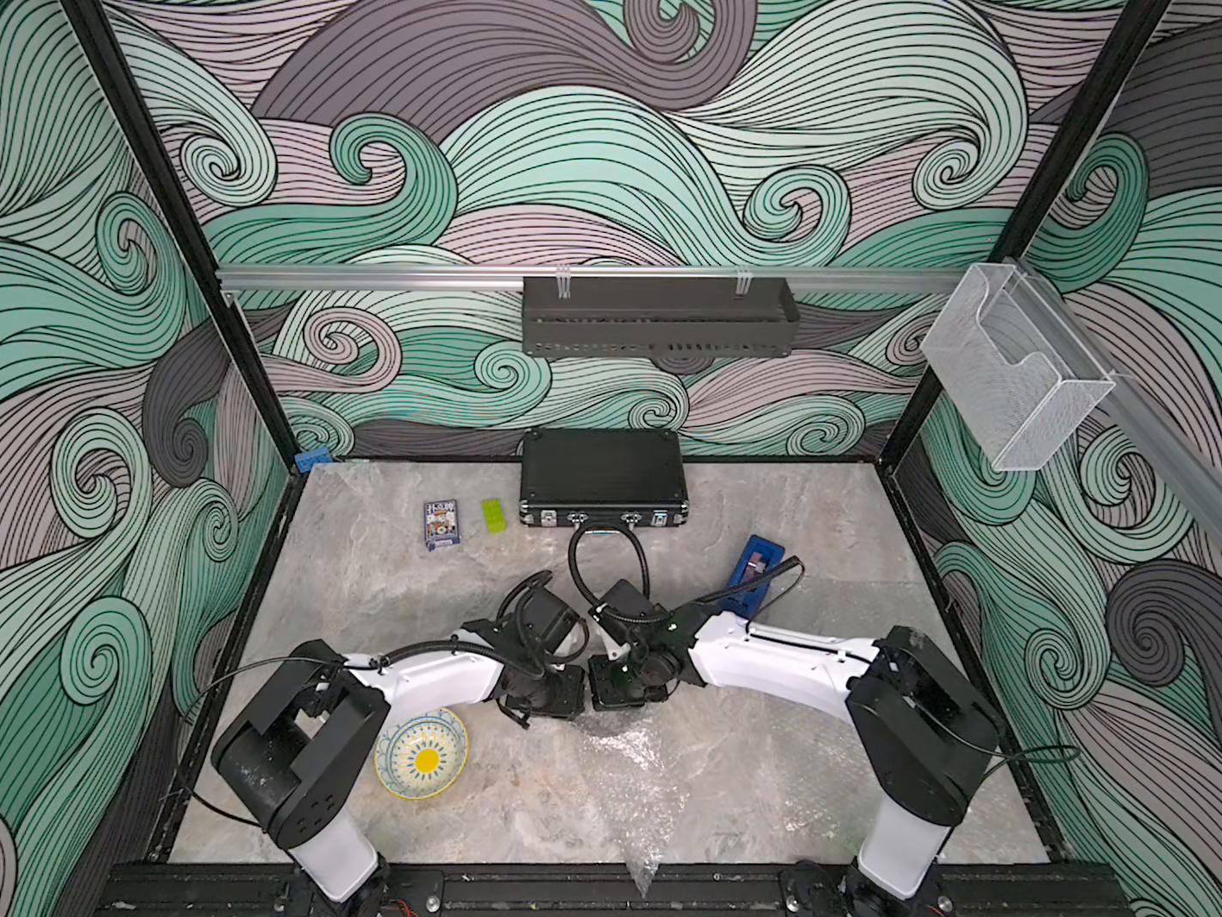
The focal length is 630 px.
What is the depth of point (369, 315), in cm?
104.8
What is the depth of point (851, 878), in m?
0.664
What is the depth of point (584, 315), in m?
0.982
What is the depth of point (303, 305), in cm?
103.3
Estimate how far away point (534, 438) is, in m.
1.202
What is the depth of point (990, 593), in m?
0.999
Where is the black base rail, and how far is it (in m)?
(1038, 898), 0.763 m
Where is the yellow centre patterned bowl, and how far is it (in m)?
(423, 762), 0.855 m
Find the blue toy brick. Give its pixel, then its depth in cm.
(306, 461), 124.6 cm
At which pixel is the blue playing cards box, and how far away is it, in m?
(438, 517), 1.125 m
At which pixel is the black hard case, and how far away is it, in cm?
(582, 478), 114.6 cm
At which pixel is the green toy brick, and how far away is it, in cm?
(492, 510), 114.0 cm
